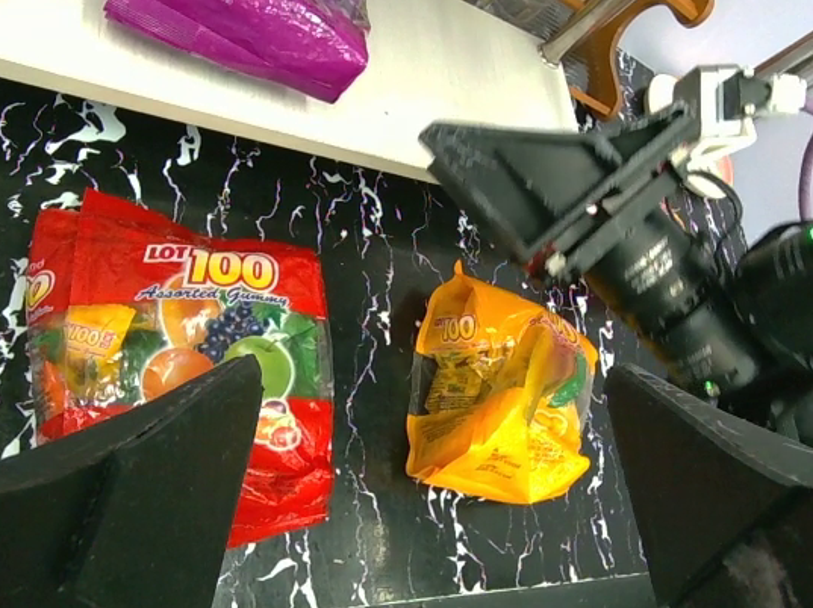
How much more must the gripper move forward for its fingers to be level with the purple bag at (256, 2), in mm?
Counting only the direction the gripper points, the purple bag at (256, 2) is ahead of the jaw tips by 237 millimeters.
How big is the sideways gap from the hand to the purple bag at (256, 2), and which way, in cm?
The TCP must translate sideways to align with the purple bag at (256, 2), by 9.9 centimeters left.
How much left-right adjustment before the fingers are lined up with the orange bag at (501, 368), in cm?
To be in line with the orange bag at (501, 368), the fingertips should slide 4.0 centimeters right.
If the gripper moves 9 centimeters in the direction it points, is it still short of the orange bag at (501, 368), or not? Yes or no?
Yes.
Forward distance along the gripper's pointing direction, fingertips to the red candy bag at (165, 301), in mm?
In the gripper's forward direction, the gap from the tips to the red candy bag at (165, 301) measures 105 millimeters.
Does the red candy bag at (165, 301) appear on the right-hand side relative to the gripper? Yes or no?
No.
